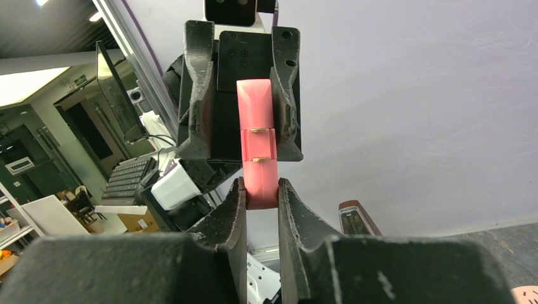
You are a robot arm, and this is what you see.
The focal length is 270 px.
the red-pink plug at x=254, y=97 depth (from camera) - 13 centimetres
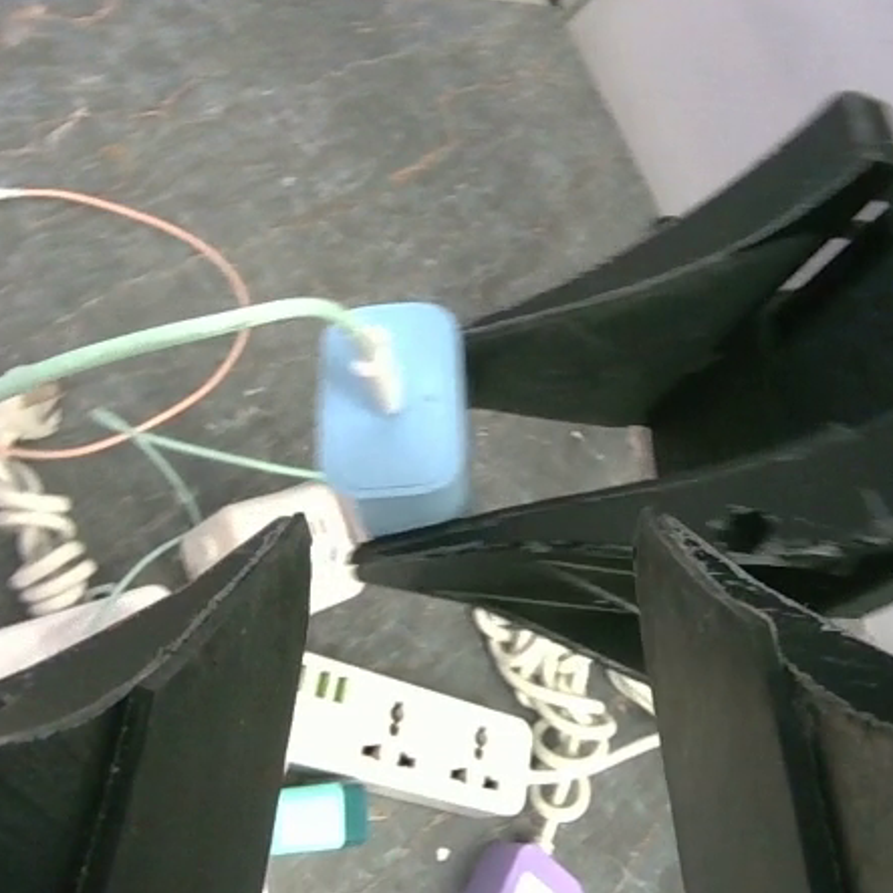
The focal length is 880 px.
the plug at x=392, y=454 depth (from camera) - 16 centimetres
